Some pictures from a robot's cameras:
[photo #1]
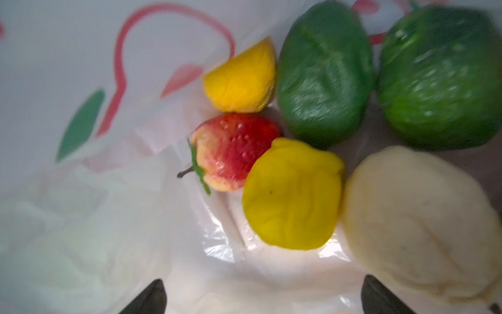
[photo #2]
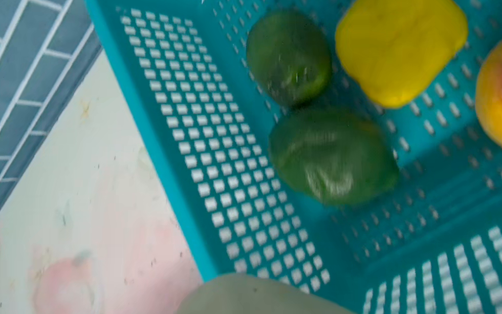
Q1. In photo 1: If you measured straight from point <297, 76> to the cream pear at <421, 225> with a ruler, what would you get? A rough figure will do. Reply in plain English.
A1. Estimated: 4 inches.

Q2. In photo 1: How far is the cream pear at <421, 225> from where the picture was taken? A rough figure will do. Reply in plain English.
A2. Close to 4 inches.

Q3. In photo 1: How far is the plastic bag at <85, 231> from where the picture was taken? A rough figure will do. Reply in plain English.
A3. Close to 11 inches.

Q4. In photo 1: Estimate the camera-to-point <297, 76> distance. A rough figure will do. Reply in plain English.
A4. 5 inches, roughly.

